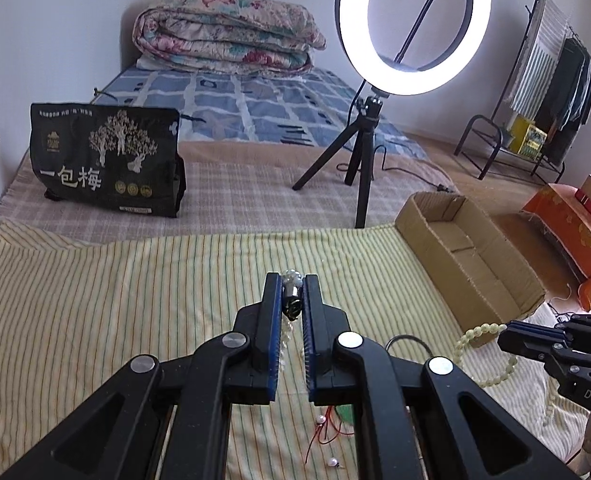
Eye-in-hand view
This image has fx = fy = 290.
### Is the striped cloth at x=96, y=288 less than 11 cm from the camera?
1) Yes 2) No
2) No

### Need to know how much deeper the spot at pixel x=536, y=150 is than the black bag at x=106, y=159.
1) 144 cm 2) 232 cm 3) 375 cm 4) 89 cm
1) 144 cm

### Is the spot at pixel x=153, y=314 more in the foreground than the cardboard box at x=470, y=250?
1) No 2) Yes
2) Yes

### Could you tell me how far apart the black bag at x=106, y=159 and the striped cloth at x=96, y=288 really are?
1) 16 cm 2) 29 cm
1) 16 cm

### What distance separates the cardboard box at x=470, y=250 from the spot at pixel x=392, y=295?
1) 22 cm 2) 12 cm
1) 22 cm

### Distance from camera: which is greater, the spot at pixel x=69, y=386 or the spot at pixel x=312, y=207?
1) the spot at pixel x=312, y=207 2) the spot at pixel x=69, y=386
1) the spot at pixel x=312, y=207

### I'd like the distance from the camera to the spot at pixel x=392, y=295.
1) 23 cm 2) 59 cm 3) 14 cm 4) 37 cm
4) 37 cm

